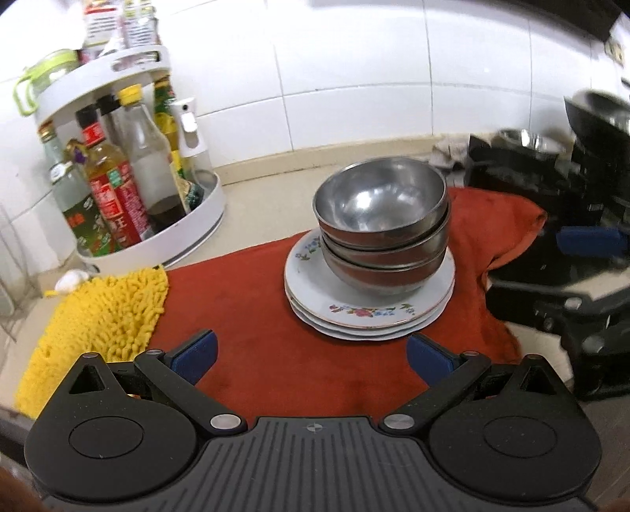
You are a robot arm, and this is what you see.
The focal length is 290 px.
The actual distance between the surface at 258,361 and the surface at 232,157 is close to 0.528 meters.
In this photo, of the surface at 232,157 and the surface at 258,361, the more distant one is the surface at 232,157.
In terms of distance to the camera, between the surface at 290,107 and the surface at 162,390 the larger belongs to the surface at 290,107.
